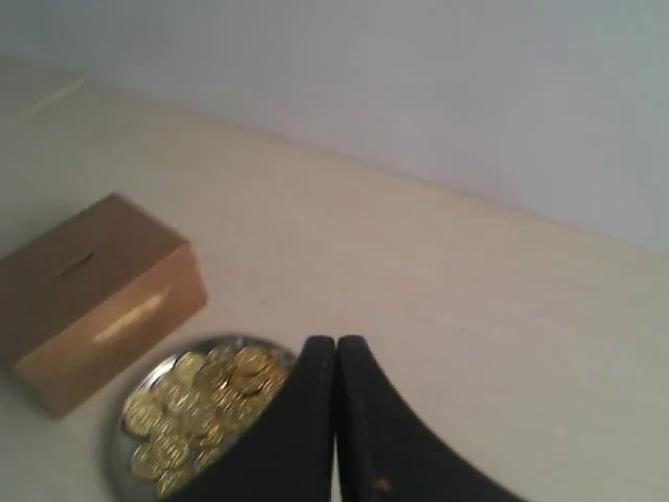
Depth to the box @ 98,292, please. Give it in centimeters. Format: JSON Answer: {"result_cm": 50.2}
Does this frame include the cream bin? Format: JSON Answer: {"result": false}
